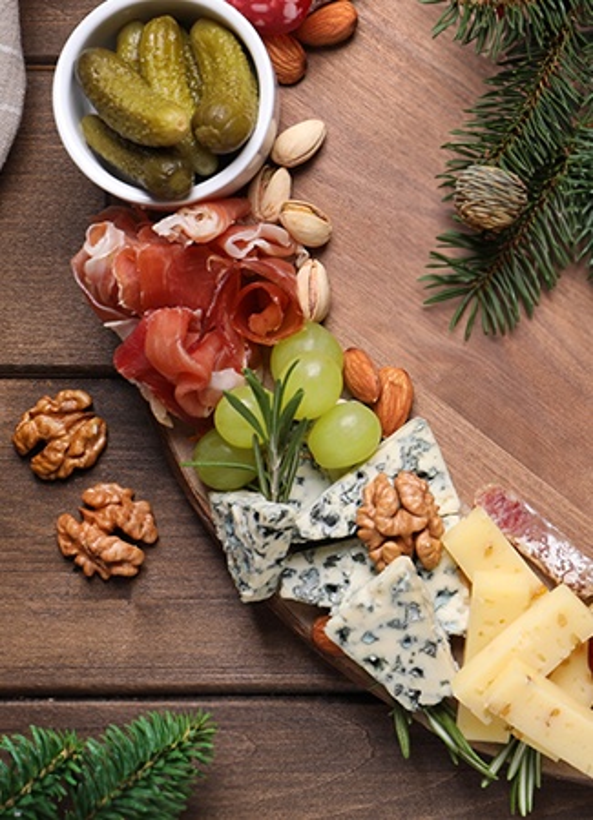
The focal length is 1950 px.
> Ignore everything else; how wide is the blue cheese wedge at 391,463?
Approx. 3.3 cm
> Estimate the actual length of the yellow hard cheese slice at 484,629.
Approx. 6.0 cm
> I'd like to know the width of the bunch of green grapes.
Approx. 5.9 cm
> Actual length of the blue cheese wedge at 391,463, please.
Approx. 5.9 cm
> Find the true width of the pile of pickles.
Approx. 6.3 cm
